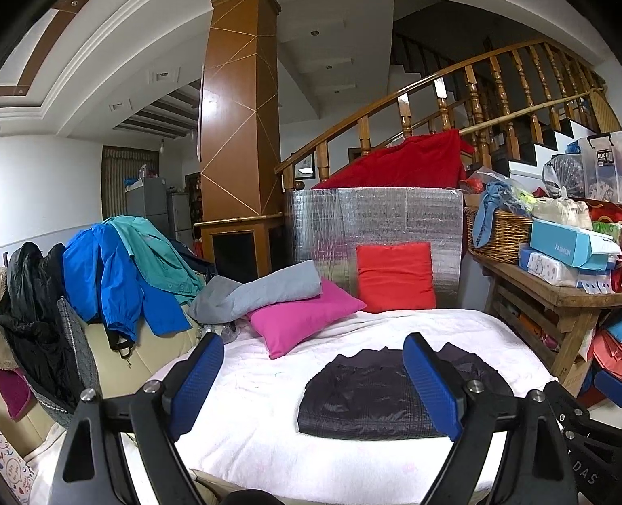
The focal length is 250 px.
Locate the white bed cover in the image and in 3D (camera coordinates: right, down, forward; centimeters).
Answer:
[255,398], at (-14.9, 38.6, 56.4)

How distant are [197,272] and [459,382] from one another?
4.136 feet

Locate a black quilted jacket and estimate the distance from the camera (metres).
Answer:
[368, 398], 0.468 metres

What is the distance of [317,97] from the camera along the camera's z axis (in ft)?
12.670

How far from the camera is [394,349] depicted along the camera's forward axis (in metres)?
0.758

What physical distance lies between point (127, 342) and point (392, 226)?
1331 mm

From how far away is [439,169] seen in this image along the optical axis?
3.868ft

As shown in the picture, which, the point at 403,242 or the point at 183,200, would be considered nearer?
the point at 403,242

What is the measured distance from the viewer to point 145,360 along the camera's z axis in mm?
612

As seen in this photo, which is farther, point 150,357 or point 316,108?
point 316,108

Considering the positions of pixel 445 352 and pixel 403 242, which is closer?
pixel 445 352

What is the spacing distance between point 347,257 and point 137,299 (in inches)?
42.95

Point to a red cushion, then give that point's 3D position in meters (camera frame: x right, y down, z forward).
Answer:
[394,276], at (0.422, 0.120, 1.202)

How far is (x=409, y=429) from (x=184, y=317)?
84.4 centimetres

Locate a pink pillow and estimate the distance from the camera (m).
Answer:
(303, 318), 0.828 m

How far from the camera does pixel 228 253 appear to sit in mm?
1339

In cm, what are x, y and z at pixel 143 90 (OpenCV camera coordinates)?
(-208.0, -208.5, 207.7)

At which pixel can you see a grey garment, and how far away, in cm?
[263, 293], 90.2 cm

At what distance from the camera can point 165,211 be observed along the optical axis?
4105 millimetres

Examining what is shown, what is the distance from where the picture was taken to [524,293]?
915 millimetres

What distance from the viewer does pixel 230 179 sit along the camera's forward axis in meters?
1.252

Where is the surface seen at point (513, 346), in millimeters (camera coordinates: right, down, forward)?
(731, 323, 619)
